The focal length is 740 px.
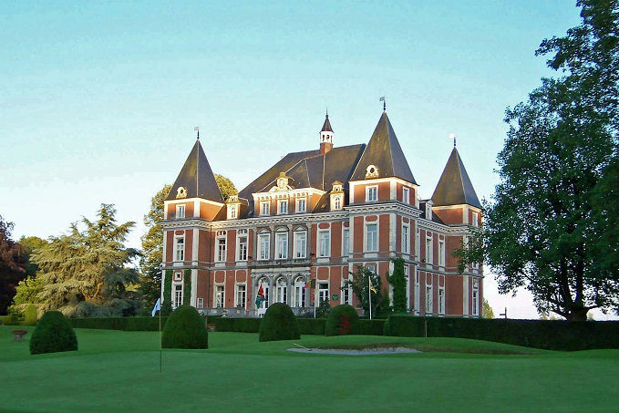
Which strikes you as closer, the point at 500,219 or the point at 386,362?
the point at 386,362

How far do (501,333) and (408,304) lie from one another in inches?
807

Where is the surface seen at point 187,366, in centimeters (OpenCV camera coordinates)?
(-324, 423, 1958)

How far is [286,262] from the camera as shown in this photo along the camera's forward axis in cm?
5978

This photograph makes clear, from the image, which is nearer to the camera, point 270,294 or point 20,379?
point 20,379

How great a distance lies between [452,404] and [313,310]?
43.7m

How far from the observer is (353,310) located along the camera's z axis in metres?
37.6

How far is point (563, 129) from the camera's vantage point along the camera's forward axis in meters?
29.1

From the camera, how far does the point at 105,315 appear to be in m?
59.1

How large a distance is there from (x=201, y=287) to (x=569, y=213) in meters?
37.1

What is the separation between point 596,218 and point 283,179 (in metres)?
35.6

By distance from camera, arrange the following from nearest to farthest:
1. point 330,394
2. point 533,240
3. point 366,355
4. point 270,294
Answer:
1. point 330,394
2. point 366,355
3. point 533,240
4. point 270,294

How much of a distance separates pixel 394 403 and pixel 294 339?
1866cm

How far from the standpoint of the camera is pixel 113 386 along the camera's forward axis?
16.4 metres

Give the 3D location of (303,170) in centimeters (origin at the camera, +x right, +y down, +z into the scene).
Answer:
(-54, -308, 6238)

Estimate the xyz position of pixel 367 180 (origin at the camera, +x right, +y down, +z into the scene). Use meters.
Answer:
(4.38, -1.98, 55.34)

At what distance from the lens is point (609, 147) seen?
87.9 ft

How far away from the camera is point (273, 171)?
217 feet

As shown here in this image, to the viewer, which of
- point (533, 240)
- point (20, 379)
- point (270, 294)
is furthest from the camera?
point (270, 294)

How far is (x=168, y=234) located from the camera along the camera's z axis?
214ft

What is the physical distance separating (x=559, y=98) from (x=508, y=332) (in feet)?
38.0

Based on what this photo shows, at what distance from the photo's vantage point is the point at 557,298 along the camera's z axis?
36.8 metres

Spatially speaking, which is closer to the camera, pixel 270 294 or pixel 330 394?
pixel 330 394
